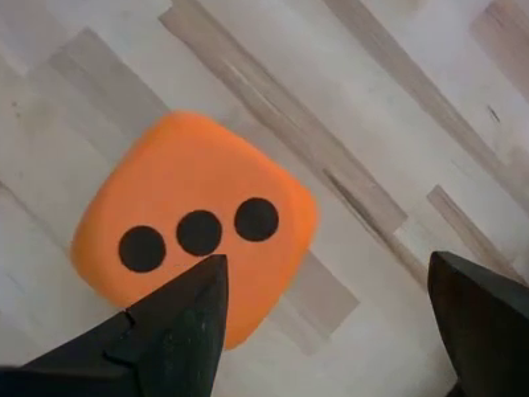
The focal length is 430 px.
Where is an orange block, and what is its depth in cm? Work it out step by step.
Pixel: (196, 200)
Opposite edges: (113, 174), (280, 295)
Size in pixels = √((280 − 113)² + (295 − 174)²) = 206 px
Actual size ≈ 7.7 cm
Depth = focal length × actual size / size in pixels = 430 × 7.7 / 206 = 16.1 cm
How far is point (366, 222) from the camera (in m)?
0.262
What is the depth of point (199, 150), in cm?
16.4
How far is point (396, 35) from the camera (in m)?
0.270
